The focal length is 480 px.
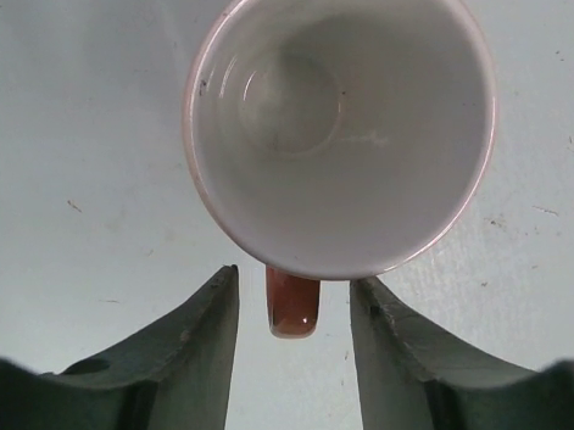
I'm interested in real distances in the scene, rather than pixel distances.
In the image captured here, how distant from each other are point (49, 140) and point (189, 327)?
0.372ft

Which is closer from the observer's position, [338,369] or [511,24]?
[511,24]

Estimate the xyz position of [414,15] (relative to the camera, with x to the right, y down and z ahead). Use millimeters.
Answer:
(28, -44, 103)

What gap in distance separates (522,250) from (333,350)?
9.8 centimetres

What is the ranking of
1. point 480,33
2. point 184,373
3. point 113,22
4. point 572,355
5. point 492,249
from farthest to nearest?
point 572,355 > point 492,249 > point 113,22 > point 480,33 > point 184,373

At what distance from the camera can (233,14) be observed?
0.301 ft

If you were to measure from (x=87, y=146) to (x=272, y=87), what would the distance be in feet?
0.234

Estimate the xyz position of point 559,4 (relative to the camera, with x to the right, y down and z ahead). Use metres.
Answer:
(0.108, -0.084, 0.185)

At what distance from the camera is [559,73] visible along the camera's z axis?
19.3 centimetres

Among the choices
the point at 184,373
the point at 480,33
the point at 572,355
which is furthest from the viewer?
the point at 572,355

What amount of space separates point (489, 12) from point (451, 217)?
0.115 m

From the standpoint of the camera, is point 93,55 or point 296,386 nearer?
point 93,55

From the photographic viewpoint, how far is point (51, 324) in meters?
0.192

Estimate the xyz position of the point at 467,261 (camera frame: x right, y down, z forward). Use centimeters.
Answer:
(8.1, 2.1, 21.1)

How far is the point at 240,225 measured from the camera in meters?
0.104

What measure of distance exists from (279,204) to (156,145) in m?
0.073

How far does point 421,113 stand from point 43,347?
0.172 m

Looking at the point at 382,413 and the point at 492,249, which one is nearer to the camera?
the point at 382,413

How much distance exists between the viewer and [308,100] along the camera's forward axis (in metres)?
0.180

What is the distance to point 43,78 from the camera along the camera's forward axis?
0.167 m

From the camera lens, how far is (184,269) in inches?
7.62

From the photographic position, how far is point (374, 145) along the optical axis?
5.75 inches

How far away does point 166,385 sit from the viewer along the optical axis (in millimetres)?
69
